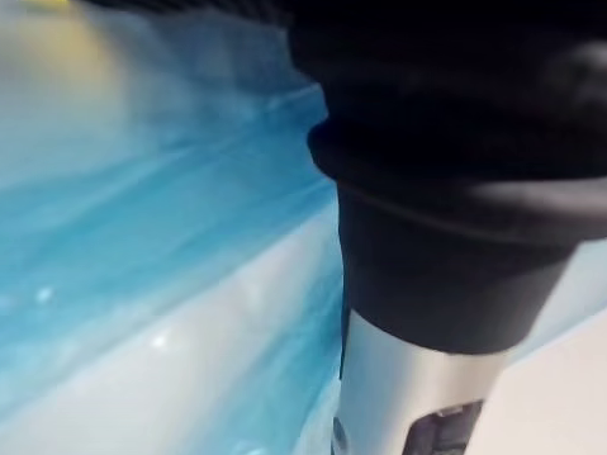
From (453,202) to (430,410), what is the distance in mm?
47

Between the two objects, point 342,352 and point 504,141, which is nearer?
point 504,141

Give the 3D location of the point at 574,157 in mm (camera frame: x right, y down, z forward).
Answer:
(39, -10, 54)

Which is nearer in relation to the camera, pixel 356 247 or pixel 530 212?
pixel 530 212

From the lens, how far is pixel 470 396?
0.077 meters

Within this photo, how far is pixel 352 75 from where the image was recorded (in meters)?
0.069

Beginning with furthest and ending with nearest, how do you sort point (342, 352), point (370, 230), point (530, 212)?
1. point (342, 352)
2. point (370, 230)
3. point (530, 212)

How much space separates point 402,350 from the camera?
0.075 m

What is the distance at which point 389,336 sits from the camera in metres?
0.075

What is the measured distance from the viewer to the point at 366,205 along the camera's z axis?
0.069 m

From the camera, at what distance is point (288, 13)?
7.1 centimetres

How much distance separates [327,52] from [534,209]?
4.5 cm

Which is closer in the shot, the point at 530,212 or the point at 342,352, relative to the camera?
the point at 530,212

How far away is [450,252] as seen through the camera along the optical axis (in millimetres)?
60

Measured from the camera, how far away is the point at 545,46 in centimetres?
4.7

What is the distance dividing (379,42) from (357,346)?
6.1cm

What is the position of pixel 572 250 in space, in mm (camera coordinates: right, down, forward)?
(51, 4, 72)

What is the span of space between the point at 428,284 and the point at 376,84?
36mm

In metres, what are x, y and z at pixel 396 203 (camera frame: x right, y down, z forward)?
(0.016, -0.004, 0.064)

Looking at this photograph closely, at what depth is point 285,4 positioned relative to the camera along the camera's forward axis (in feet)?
0.226

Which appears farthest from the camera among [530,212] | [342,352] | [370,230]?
[342,352]

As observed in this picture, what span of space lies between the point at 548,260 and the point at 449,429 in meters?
0.044
